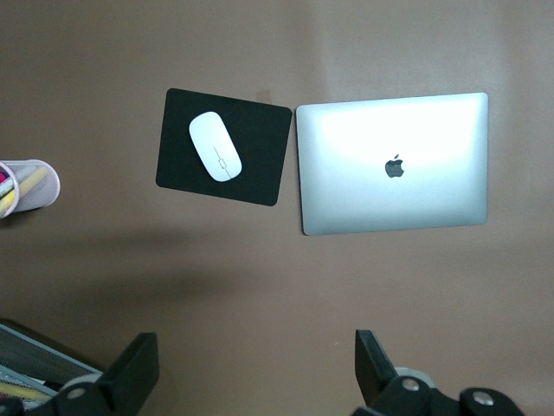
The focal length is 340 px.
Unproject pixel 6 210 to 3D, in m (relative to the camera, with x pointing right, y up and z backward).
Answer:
(-0.382, 0.002, -0.464)

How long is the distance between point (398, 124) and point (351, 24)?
171 millimetres

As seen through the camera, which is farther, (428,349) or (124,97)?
(428,349)

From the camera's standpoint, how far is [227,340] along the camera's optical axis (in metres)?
0.595

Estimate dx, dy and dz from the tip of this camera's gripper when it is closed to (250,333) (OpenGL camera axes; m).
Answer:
(-0.041, -0.152, -0.428)

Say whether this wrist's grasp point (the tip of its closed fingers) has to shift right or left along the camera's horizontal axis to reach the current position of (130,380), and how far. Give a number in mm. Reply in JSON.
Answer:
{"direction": "left", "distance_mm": 45}

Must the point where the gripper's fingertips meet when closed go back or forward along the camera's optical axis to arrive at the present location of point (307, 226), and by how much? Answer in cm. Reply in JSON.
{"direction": "forward", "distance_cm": 39.5}

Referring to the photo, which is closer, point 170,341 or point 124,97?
point 124,97

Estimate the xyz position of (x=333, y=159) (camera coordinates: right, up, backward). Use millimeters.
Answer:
(87, 83, -541)

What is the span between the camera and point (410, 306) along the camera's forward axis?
57.8cm

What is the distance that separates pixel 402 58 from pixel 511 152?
233mm

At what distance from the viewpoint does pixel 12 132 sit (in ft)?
1.810

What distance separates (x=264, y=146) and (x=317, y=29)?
0.198 meters

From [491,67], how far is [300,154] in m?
0.326

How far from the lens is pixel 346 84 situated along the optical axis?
52.9cm

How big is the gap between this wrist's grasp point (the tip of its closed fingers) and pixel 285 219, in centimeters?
40.1

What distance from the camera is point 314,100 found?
534 mm

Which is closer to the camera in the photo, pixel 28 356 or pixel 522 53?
pixel 522 53

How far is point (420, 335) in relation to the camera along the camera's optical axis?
0.585 metres

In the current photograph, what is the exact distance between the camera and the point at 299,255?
0.570 m

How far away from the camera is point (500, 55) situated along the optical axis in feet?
1.696

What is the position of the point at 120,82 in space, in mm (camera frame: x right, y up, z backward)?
(-256, 208, -537)

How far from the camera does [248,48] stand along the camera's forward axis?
52.5 centimetres

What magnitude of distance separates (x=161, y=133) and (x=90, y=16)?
20.8 centimetres

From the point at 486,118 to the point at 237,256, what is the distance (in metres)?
0.460

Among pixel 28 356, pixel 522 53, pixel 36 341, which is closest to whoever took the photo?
pixel 522 53

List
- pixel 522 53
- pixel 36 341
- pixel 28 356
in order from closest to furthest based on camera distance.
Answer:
pixel 522 53, pixel 28 356, pixel 36 341
